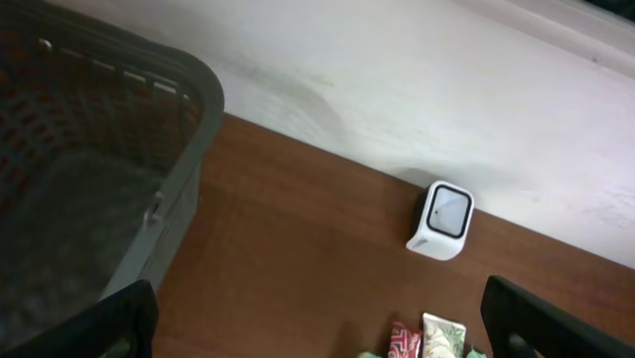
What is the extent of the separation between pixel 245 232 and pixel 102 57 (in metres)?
0.324

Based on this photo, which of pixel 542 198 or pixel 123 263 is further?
pixel 542 198

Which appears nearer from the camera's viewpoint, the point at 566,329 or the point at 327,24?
the point at 566,329

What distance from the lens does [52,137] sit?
19.44 inches

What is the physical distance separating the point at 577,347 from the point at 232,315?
512mm

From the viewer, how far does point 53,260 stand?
18.15 inches

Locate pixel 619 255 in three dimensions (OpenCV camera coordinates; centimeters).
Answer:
(64.5, 16.3, 69.0)

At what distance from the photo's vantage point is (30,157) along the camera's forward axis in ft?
1.556

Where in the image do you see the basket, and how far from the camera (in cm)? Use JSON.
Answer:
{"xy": [87, 169], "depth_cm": 52.6}

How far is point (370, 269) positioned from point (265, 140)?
12.50 inches

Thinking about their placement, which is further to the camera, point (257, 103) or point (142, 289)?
point (257, 103)

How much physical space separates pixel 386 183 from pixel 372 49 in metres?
0.302

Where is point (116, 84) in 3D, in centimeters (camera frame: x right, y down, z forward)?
(-23.6, -11.2, 39.0)

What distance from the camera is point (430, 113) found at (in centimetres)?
51.1

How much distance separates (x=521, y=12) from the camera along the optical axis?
1.057 ft

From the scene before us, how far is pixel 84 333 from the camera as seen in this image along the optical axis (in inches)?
2.66

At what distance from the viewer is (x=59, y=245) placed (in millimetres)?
471

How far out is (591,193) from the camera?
0.555 m
